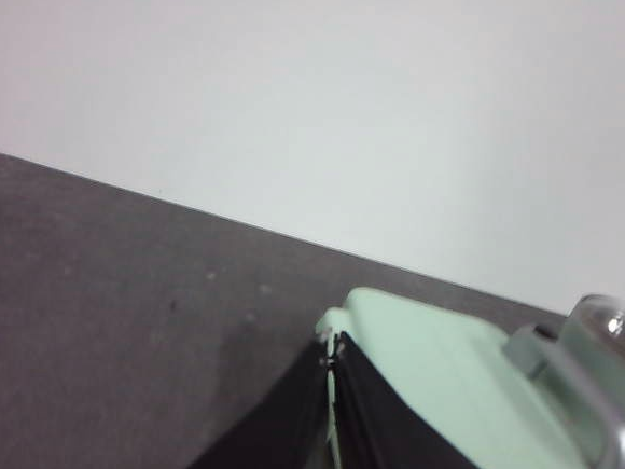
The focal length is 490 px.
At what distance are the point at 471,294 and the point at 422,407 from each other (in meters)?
0.532

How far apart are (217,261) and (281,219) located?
18.7cm

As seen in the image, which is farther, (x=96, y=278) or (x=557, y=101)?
(x=557, y=101)

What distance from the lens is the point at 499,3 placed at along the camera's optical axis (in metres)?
0.674

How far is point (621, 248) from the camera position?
83.5cm

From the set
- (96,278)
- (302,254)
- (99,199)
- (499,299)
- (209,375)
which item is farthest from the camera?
(499,299)

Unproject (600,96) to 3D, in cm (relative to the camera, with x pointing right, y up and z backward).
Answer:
(44.0, 21.1, -73.4)

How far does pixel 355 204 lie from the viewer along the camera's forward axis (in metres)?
0.768

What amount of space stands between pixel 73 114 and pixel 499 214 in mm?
653

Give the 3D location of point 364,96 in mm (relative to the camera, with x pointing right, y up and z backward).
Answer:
(76, 201, -708)

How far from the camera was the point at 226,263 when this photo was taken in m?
0.606

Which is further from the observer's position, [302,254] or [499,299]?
[499,299]

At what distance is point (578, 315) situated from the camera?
0.417 metres

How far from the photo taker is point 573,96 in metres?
0.731

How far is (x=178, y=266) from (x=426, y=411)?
34.3cm

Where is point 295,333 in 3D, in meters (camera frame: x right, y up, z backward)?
(-0.017, -0.103, -0.509)

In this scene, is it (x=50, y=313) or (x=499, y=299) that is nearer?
(x=50, y=313)

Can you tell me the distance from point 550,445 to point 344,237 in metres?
0.504

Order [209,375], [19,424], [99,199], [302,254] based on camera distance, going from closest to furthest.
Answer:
[19,424] → [209,375] → [99,199] → [302,254]

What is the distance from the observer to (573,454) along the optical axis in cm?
31.1

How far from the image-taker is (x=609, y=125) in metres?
0.752

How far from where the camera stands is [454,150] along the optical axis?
0.749 meters

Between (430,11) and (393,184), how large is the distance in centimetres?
25.0
